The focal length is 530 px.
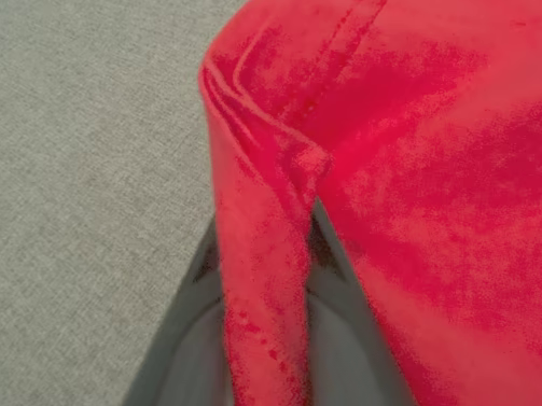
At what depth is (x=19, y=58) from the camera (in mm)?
290

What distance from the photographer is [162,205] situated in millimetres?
199

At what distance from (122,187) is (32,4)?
189mm

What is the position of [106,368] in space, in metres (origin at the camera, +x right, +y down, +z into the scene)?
(-0.053, 0.053, 0.173)

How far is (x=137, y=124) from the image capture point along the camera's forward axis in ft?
0.74

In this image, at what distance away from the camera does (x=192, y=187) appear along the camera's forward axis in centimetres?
19.8

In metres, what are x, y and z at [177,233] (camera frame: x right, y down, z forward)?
(-0.033, 0.011, 0.190)

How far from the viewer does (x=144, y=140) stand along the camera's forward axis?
22.0 centimetres

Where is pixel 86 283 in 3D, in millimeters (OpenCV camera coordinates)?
(-67, 29, 192)

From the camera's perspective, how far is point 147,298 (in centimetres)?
18.0

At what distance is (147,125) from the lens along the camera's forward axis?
0.737 feet

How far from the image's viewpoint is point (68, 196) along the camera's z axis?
8.57 inches

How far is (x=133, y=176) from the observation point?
21.2cm
